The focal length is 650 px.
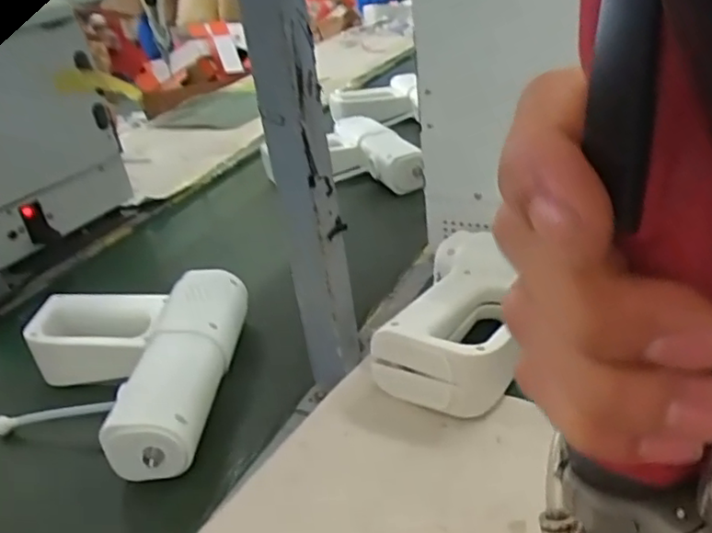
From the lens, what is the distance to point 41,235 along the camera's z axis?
770 millimetres

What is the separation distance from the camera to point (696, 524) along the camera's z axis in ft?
0.509

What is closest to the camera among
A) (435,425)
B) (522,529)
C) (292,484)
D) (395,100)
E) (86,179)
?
(522,529)

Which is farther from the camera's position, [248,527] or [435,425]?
[435,425]

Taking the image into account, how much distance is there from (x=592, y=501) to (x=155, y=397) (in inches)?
14.95

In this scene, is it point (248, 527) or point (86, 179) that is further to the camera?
point (86, 179)

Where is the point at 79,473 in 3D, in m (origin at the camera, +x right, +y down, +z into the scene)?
(-0.210, 0.157, 0.492)

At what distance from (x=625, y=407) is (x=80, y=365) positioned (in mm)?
508

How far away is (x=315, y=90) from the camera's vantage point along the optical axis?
40.2cm

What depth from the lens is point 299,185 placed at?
1.365 feet

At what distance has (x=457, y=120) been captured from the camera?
556 millimetres

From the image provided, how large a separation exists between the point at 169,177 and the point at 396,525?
0.874 metres

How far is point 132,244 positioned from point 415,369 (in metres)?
0.540

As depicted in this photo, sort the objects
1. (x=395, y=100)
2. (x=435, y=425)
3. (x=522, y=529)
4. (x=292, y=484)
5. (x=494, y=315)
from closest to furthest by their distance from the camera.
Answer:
(x=522, y=529) < (x=292, y=484) < (x=435, y=425) < (x=494, y=315) < (x=395, y=100)

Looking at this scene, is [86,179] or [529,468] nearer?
[529,468]

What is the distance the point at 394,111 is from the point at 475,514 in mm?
843

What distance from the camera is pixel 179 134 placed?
4.113ft

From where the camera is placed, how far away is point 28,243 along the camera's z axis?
0.763 m

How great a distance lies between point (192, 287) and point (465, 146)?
0.271 m

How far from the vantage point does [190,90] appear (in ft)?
7.012

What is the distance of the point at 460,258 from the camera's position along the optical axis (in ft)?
1.740

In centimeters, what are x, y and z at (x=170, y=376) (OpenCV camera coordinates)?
(-14.2, 8.4, 49.7)

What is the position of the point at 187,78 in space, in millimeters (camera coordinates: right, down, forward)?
(-539, -601, 2073)
